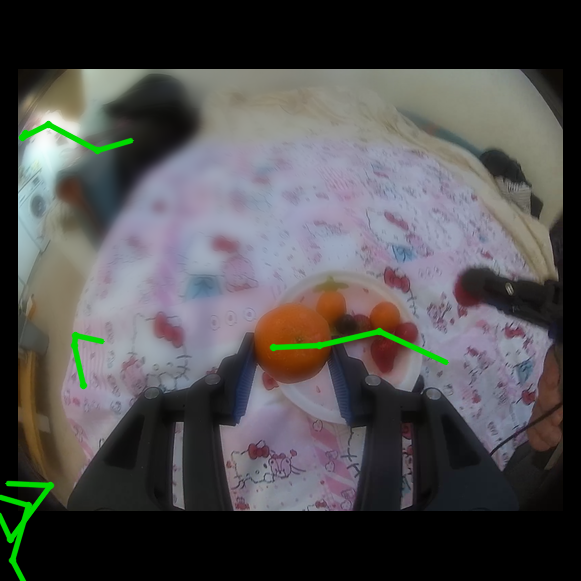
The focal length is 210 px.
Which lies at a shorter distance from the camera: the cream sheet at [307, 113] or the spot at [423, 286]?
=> spot at [423, 286]
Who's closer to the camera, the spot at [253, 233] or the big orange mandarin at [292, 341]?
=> big orange mandarin at [292, 341]
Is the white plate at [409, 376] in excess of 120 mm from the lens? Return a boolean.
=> true
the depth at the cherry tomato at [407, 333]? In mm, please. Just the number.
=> 225
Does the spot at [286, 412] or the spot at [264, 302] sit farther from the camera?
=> spot at [264, 302]
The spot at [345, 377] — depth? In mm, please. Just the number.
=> 81
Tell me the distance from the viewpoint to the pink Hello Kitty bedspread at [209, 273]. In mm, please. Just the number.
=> 261
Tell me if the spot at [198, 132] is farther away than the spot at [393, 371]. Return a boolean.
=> true
